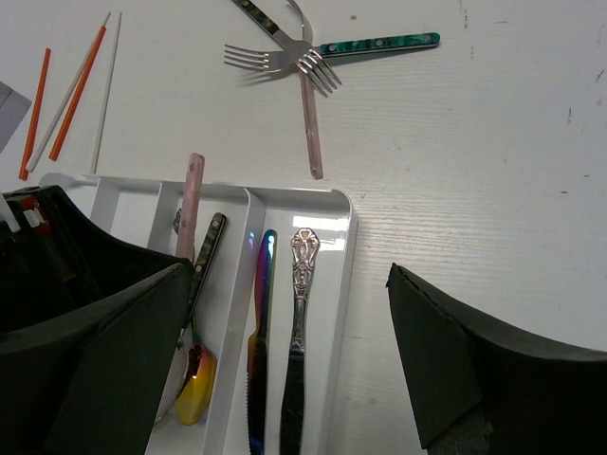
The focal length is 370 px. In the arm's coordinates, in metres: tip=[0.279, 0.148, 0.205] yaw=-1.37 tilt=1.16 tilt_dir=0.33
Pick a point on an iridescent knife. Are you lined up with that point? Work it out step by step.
Iridescent knife: pixel (264, 272)
Where the gripper would land if it went straight down: (356, 304)
Offset right in the image ≈ -0.085 m
Offset up in the image ≈ 0.030 m
Image right, in the arm's axes = (cos(yaw), sin(yaw)) = (cos(-1.37), sin(-1.37)) = (0.199, -0.980)
Image up, in the arm's axes = (-sin(yaw), cos(yaw)) = (0.980, 0.199)
Move = offset right × image right + offset up × image up = -0.085 × (0.199, -0.980) + 0.030 × (0.980, 0.199) = (0.012, 0.089) m
Goal = tip + move = (0.279, 0.148) + (0.012, 0.089) = (0.291, 0.237) m
Length of the move = √(0.012² + 0.089²) = 0.090 m
Lined up (within 0.02 m)? 0.090 ≥ 0.02, so no
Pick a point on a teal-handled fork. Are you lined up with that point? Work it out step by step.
Teal-handled fork: pixel (245, 59)
Where the gripper would land if it went straight down: (356, 304)
Offset right in the image ≈ -0.117 m
Offset up in the image ≈ 0.272 m
Image right, in the arm's axes = (cos(yaw), sin(yaw)) = (cos(-1.37), sin(-1.37)) = (0.199, -0.980)
Image up, in the arm's axes = (-sin(yaw), cos(yaw)) = (0.980, 0.199)
Move = offset right × image right + offset up × image up = -0.117 × (0.199, -0.980) + 0.272 × (0.980, 0.199) = (0.243, 0.169) m
Goal = tip + move = (0.279, 0.148) + (0.243, 0.169) = (0.522, 0.317) m
Length of the move = √(0.243² + 0.169²) = 0.296 m
Lined up (within 0.02 m)? 0.296 ≥ 0.02, so no
